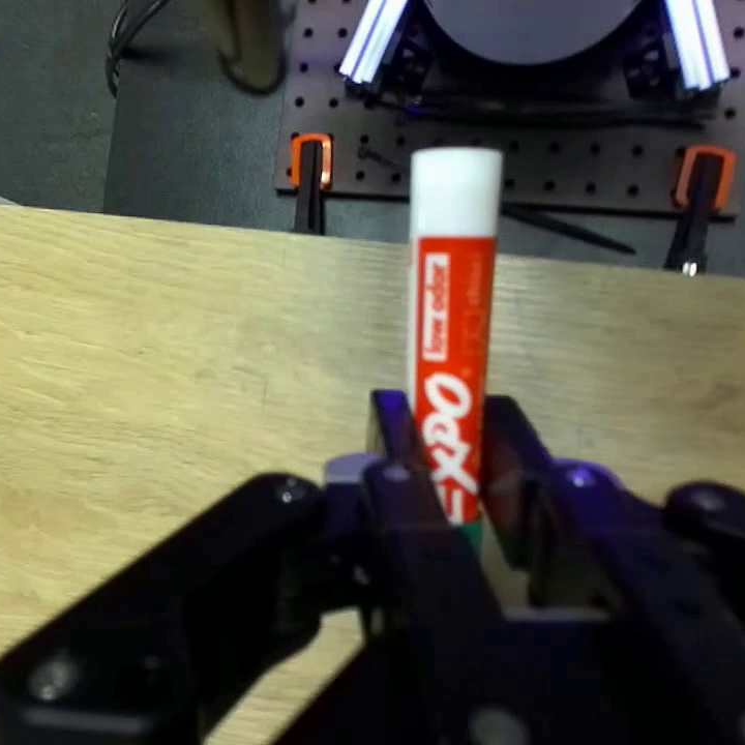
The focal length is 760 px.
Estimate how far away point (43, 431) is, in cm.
40.3
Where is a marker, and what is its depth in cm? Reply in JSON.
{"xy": [453, 320], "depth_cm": 15.6}
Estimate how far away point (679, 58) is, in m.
0.46
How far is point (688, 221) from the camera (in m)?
0.46
